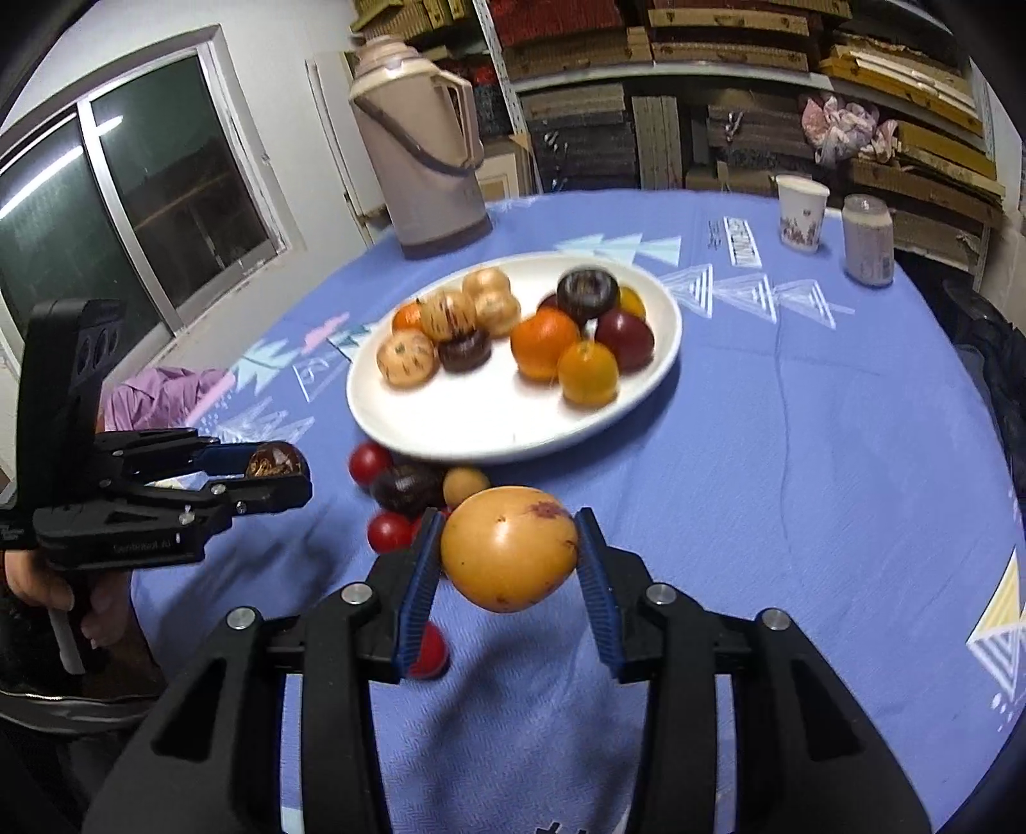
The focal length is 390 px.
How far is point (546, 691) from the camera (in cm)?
13.9
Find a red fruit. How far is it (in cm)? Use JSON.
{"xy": [390, 531], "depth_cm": 19.6}
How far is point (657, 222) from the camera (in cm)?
47.2
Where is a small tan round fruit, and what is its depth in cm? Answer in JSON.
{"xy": [465, 482], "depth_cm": 20.5}
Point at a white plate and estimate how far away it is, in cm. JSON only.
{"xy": [486, 415], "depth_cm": 26.5}
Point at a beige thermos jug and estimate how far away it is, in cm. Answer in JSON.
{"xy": [425, 154], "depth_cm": 44.0}
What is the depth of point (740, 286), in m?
0.317
